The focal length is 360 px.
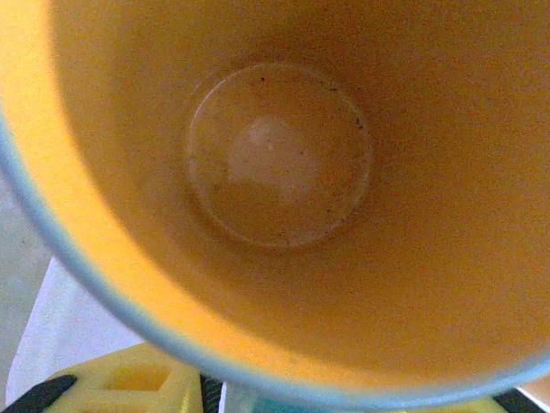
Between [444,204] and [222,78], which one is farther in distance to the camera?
[222,78]

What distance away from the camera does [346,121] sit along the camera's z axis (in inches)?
5.62

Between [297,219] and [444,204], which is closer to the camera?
[444,204]

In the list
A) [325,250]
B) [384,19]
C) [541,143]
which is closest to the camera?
[541,143]

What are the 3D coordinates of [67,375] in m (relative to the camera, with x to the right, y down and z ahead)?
(-0.038, 0.031, 0.063)

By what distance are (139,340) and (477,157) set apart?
0.134 metres

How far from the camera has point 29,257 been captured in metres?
0.142

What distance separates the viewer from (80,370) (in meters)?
0.065

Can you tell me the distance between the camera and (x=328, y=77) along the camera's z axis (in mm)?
138

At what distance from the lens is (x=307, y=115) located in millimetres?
143

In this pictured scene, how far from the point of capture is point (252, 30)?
11.1 cm

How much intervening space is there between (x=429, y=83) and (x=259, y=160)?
68 mm

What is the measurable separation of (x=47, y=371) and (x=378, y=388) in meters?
0.148

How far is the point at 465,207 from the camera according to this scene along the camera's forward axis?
0.228 ft

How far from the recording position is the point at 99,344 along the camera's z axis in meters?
0.140

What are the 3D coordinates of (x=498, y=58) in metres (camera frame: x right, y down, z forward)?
(0.044, -0.029, 0.070)

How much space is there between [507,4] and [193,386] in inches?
3.70

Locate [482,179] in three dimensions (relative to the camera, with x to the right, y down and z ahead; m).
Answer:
(0.040, -0.005, 0.069)

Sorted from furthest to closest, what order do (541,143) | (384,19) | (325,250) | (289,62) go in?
(289,62) > (325,250) > (384,19) > (541,143)

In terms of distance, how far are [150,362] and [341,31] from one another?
10.2 cm

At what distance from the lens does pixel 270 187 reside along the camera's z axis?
0.141 m

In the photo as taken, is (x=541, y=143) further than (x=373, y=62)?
No
